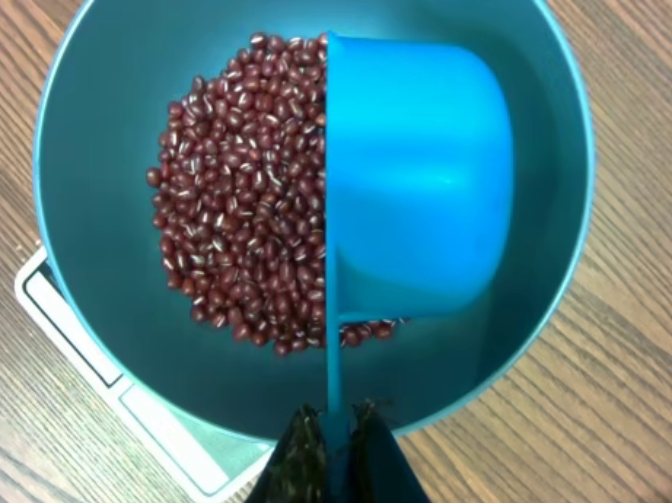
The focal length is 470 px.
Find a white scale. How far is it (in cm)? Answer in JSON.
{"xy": [212, 461], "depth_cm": 23.1}
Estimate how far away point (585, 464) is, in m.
0.242
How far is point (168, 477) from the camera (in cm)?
24.9
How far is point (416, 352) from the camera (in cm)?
17.7
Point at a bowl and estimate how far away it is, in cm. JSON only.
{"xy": [137, 48], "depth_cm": 16.2}
